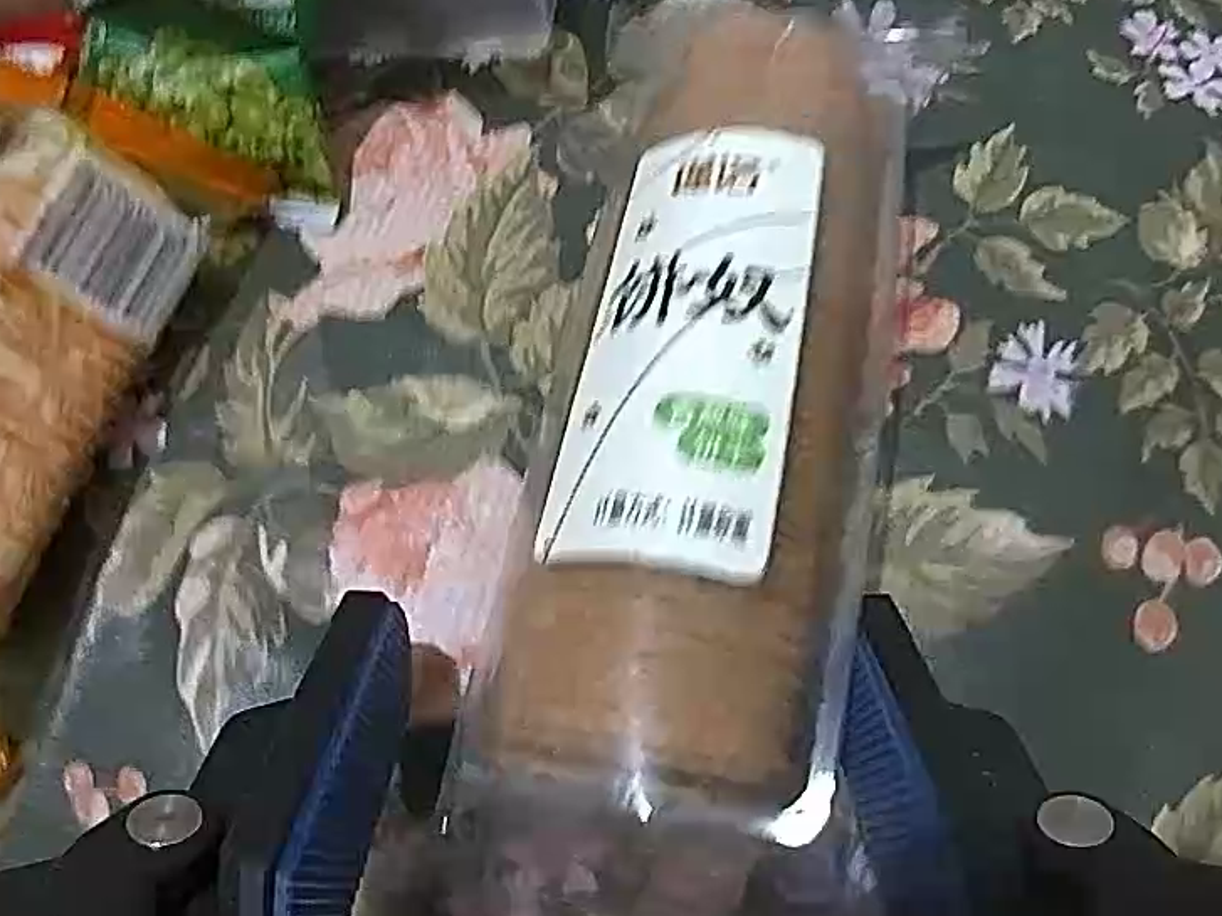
**Question:** What width must the gripper clear to close on the white label seen at column 673, row 451? Give it in centimetres.
**Answer:** 2.3

**Question:** camera to the white label seen at column 673, row 451 distance pls
Give it in centimetres.
**Answer:** 10.5

